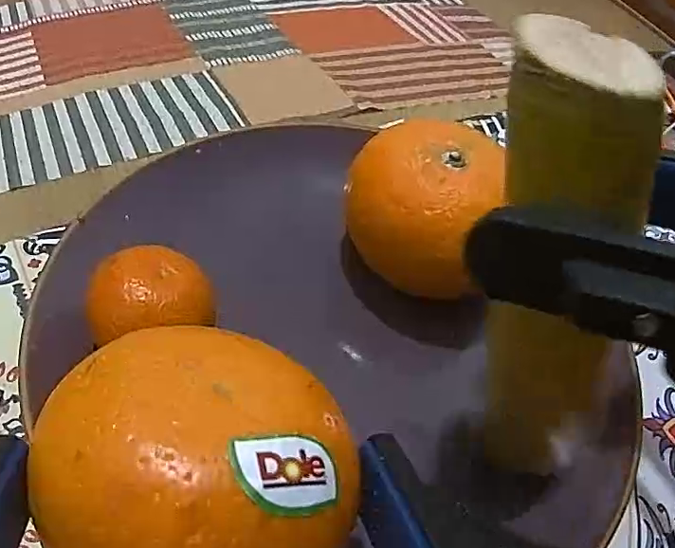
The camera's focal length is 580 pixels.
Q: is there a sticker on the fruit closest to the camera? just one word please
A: yes
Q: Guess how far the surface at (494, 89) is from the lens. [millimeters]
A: 713 millimetres
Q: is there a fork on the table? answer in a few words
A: no, no fork in view
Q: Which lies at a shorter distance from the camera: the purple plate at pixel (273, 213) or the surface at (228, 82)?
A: The purple plate at pixel (273, 213)
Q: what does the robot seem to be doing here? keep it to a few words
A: picking up or placing fruit
